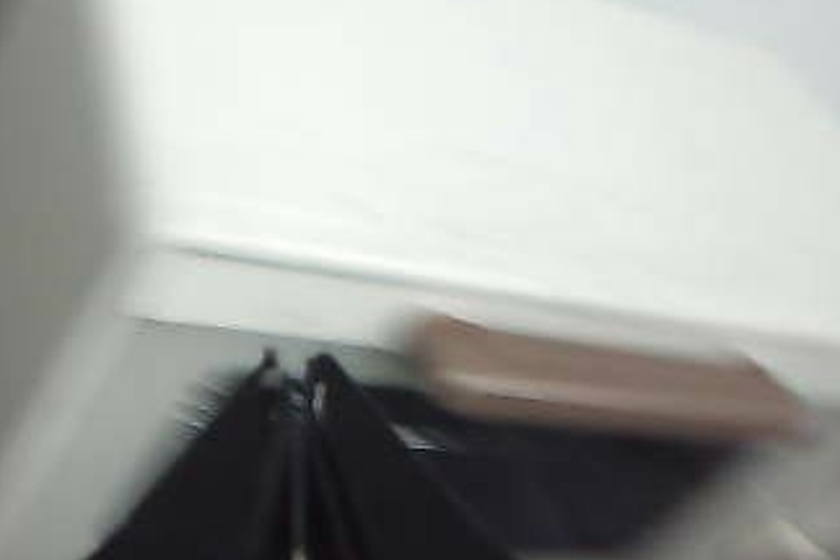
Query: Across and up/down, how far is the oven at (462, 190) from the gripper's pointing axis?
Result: right: 0.046 m; down: 0.068 m
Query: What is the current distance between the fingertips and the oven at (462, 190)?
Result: ~0.217 m
